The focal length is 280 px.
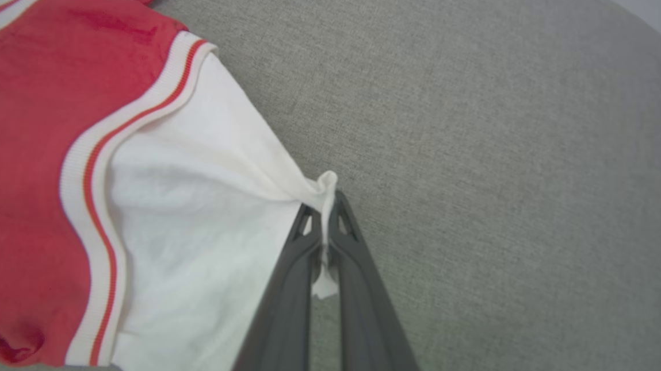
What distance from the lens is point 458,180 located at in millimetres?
162

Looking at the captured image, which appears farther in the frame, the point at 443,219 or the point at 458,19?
the point at 458,19

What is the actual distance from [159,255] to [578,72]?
0.295 meters

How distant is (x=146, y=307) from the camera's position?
0.117 meters

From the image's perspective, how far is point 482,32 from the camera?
0.195 meters

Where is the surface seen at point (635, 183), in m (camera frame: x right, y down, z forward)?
(0.209, -0.001, 0.186)

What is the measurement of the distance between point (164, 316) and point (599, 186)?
260 millimetres

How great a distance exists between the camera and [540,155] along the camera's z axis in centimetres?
17.6

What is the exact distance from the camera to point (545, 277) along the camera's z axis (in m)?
0.158

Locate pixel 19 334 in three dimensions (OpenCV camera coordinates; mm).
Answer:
(-131, 63, 106)

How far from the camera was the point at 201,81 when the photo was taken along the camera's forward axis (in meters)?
0.127

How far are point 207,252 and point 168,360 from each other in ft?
0.157

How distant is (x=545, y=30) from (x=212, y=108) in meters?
0.248

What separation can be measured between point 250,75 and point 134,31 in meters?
0.058

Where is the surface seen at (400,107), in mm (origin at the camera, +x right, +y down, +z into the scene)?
(41, -46, 166)

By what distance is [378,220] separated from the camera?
0.149 metres

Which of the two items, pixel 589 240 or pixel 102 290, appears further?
pixel 589 240

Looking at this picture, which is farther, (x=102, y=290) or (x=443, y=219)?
(x=443, y=219)

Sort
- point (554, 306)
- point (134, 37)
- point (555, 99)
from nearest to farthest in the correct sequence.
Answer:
point (134, 37) → point (554, 306) → point (555, 99)

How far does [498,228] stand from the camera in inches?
6.28

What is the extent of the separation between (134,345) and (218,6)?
0.185 meters

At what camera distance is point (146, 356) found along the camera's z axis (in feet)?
0.376

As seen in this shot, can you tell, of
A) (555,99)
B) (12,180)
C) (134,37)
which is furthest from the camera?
(555,99)
